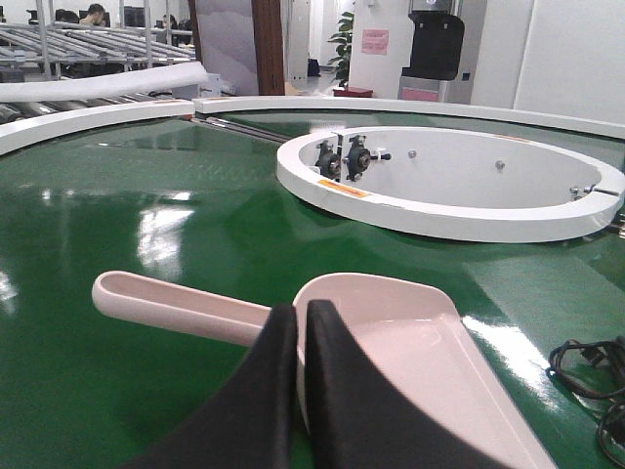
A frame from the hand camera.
Report the depth value at pixel column 471, row 268. (in m)
0.546m
Tell me how far into the scene the wide beige plastic dustpan at column 410, row 337 sits, measured from the camera. (in m)
0.408m
how far apart the wide beige plastic dustpan at column 410, row 337 and pixel column 333, row 339
(in m)
0.331m
distance from pixel column 235, row 174 to pixel column 148, row 355 in m?
0.502m
how far away is pixel column 269, row 146 from the camera in this shot
(in m)
1.072m
Is pixel column 235, row 174 nearer than 1.9m to the camera or not? Return a boolean.
True
